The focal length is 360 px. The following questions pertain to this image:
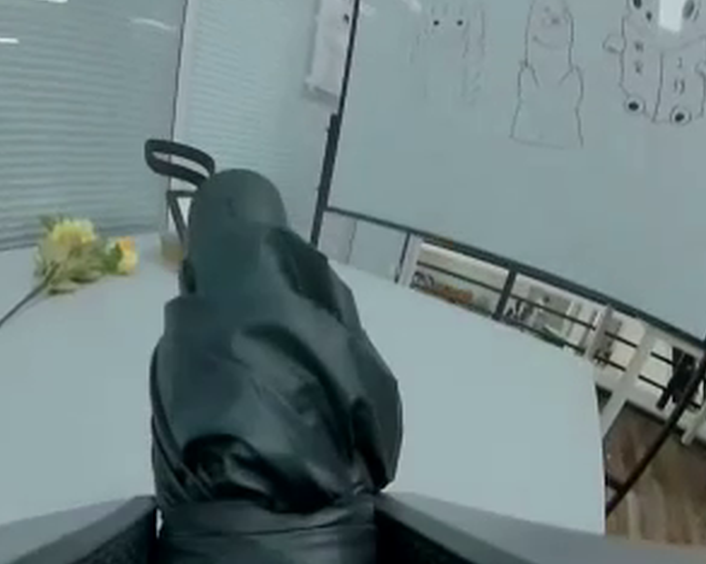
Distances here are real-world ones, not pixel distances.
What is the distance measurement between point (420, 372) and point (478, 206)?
2.338 ft

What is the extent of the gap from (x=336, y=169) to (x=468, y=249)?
0.534m

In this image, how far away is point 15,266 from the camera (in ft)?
1.603

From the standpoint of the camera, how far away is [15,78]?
479mm

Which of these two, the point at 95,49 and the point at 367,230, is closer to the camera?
the point at 95,49

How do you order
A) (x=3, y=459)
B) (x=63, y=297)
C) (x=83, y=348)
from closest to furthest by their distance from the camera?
(x=3, y=459) < (x=83, y=348) < (x=63, y=297)

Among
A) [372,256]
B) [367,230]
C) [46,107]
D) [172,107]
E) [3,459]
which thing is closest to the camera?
[3,459]

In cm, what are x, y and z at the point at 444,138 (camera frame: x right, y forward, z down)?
(27.9, 108.0, -42.3)

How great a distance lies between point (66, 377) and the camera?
0.285 meters

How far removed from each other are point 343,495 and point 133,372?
1.093 feet

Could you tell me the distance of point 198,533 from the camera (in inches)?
2.89

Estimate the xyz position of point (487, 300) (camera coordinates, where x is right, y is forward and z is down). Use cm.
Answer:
(115.1, 313.9, 14.1)

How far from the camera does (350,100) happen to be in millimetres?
1219

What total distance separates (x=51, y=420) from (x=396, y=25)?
1.342 metres

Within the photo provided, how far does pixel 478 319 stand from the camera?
76.3 centimetres

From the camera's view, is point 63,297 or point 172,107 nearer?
point 63,297

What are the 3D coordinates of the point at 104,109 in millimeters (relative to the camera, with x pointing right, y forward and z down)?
(-542, 674, -418)

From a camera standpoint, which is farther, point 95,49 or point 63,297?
point 95,49

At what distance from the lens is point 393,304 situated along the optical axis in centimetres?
72.7

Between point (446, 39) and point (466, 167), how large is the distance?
0.390m

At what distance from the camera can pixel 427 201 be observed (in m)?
1.139

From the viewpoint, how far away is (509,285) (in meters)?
2.734

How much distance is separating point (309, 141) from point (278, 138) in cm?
18.8
